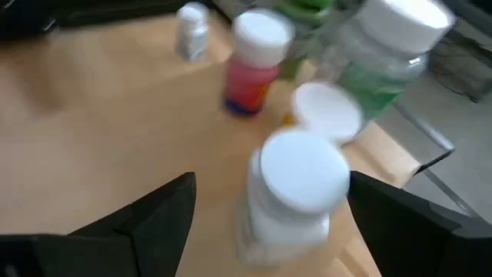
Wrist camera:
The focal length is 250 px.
(1) Should a rope on the tall green-bodied bottle at pixel column 385, row 53 be pulled rightwards to centre it in the frame?
Solution: no
(2) For the white bottle at pixel column 296, row 188 and the tall green-bodied bottle at pixel column 385, row 53 to be equally far from the camera by moving only the white bottle at pixel column 296, row 188, should the white bottle at pixel column 296, row 188 go toward the camera or away from the camera?
Solution: away from the camera
(3) If the image is given a quarter turn counterclockwise, would the tall green-bodied bottle at pixel column 385, row 53 end up below or above the white bottle at pixel column 296, row 188?
Solution: above
(4) If this photo were printed on thin paper and viewed from the back against a light, which side would the orange bottle at pixel column 327, row 114 be on, right or left?
Solution: left
